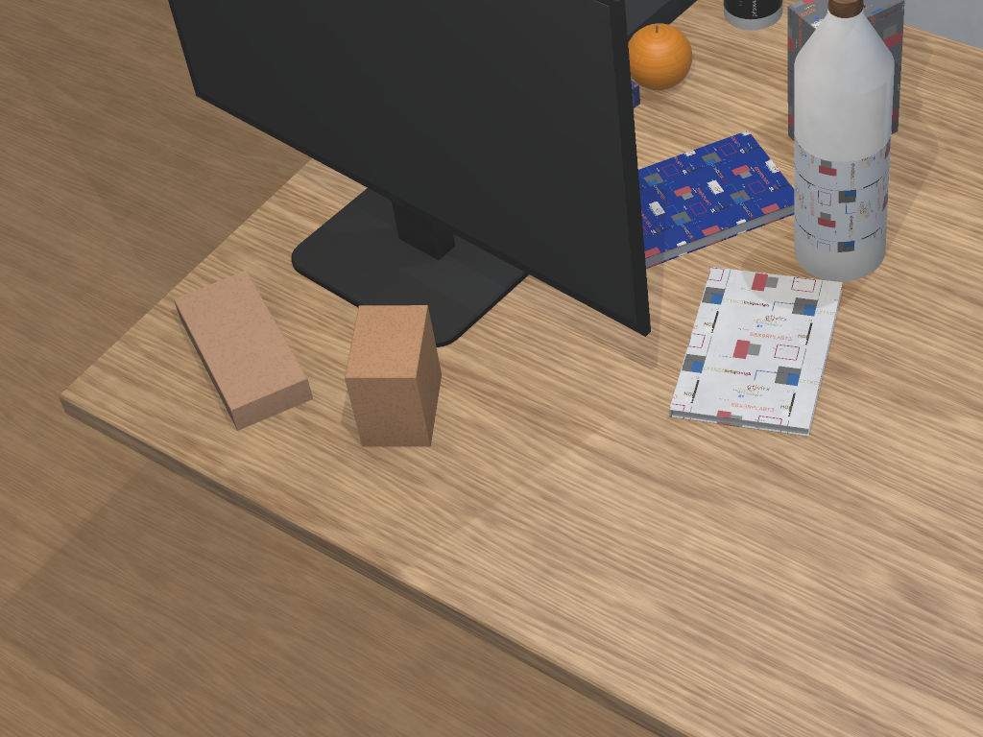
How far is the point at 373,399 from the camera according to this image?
5.746ft

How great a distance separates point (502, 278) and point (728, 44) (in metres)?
0.427

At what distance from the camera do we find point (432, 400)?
1.804 m

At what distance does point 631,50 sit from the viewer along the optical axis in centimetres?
206.6

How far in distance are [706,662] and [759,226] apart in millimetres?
519

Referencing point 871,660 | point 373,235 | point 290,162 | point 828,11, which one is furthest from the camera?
point 290,162

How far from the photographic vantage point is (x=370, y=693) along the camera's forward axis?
8.450 ft

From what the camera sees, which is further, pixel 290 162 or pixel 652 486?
pixel 290 162

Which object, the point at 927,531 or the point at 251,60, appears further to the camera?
the point at 251,60

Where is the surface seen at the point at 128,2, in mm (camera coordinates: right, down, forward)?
(-690, -695, 3686)

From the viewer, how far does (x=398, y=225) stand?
6.417ft

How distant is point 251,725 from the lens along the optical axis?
2563 mm

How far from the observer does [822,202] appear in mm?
1808

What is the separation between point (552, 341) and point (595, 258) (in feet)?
0.532

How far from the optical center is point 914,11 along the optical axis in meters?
2.303

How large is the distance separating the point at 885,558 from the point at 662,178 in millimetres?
510

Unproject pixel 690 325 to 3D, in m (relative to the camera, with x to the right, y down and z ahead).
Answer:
(0.191, -0.041, 1.860)
